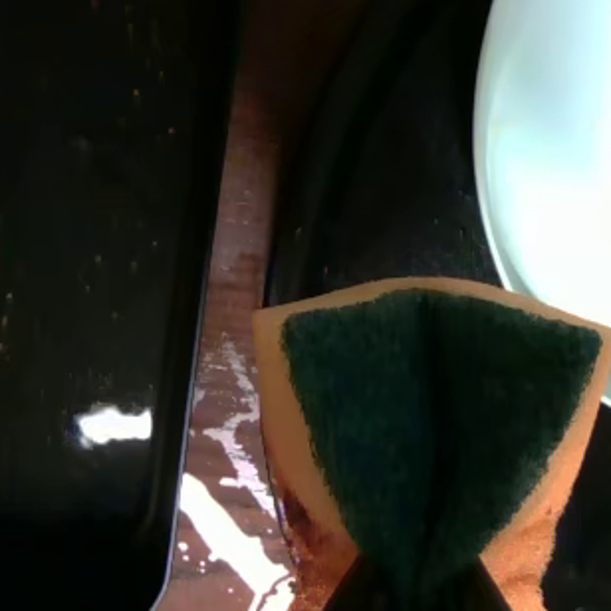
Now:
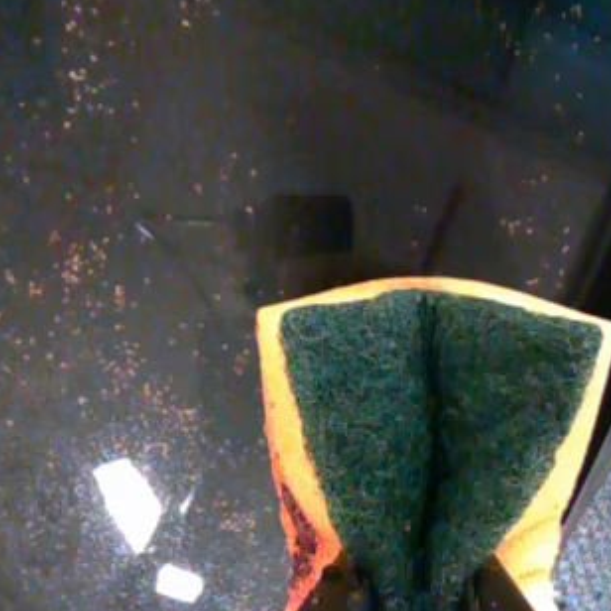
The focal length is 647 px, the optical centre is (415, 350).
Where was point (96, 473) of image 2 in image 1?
out of view
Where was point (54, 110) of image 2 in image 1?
out of view
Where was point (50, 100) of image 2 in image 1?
out of view
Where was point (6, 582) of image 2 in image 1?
out of view
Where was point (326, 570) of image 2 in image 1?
on the gripper
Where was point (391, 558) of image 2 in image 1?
on the gripper
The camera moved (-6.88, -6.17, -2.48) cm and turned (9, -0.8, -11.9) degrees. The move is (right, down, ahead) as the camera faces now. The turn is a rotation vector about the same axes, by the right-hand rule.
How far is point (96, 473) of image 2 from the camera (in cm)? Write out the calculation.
In image 1: out of view, so can't triangulate
Depth: about 17.2 cm
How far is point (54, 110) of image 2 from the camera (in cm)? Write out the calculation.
In image 1: out of view, so can't triangulate
Depth: about 15.4 cm
